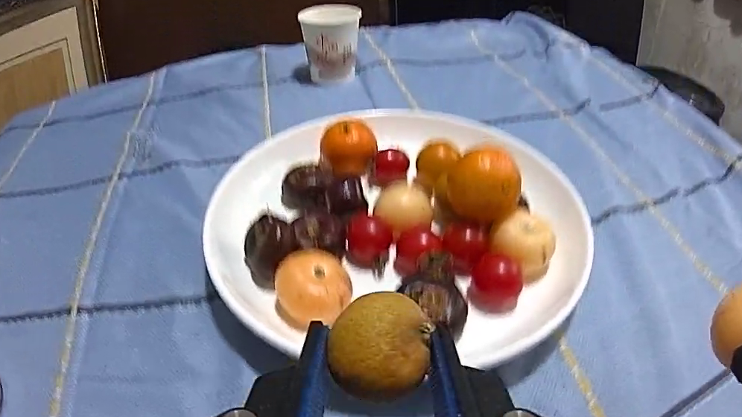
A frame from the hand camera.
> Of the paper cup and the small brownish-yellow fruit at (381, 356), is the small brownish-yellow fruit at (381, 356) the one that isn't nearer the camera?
no
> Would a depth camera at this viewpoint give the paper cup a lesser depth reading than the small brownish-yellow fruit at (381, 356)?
no
